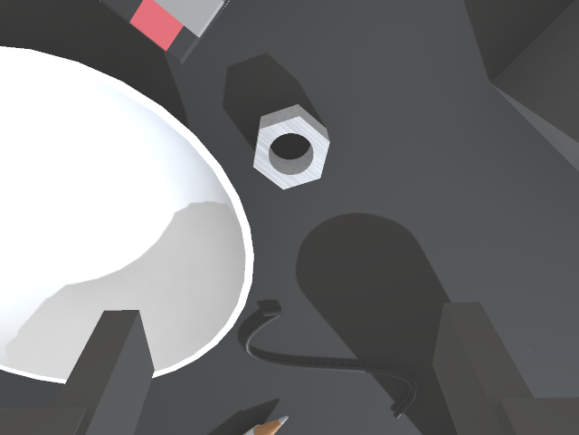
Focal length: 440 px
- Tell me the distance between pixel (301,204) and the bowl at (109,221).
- 3.2 inches
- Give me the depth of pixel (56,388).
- 9.8 inches
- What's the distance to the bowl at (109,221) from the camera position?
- 7.4 inches
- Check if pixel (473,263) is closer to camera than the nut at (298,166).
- no
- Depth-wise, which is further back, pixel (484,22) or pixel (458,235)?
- pixel (458,235)
